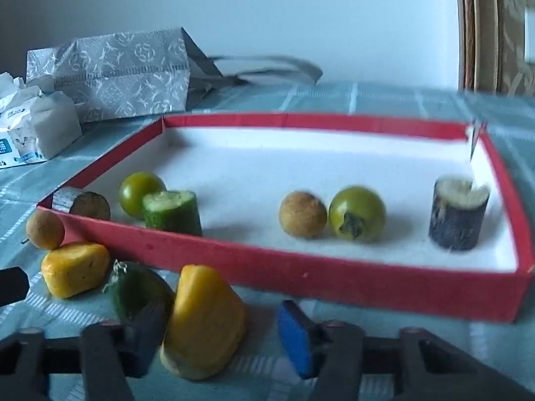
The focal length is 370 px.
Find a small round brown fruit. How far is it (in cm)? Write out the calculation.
Pixel: (303, 214)
Edges: (279, 212), (326, 217)
Size in pixels = sqrt((326 - 279)^2 + (217 - 212)^2) = 47 px
True size: about 2.8 cm
Depth = focal length * true size / size in pixels = 370 * 2.8 / 47 = 22.0 cm
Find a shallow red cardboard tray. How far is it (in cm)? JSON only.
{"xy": [470, 294], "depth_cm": 13.4}
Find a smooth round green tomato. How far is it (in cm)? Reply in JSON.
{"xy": [358, 214], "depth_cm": 19.3}
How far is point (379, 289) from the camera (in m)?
0.154
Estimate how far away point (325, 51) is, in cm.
63.9
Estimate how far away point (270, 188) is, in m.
0.277
